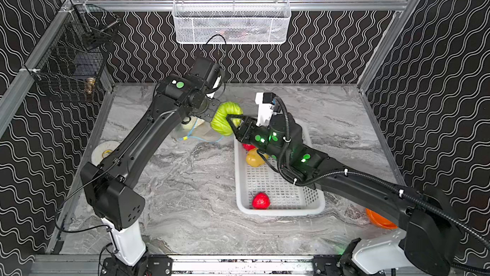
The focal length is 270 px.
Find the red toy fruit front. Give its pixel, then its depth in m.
(260, 201), 0.829 m
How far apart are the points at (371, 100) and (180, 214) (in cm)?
96.9
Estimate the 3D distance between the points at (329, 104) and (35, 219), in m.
1.14
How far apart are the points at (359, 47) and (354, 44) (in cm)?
2.6
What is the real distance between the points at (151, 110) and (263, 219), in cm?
55.7
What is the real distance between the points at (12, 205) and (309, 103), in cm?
108.6
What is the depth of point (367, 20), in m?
1.02
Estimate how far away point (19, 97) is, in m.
0.68
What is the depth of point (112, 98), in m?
1.20
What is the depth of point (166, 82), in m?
0.55
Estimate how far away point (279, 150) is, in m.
0.60
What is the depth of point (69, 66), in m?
0.96
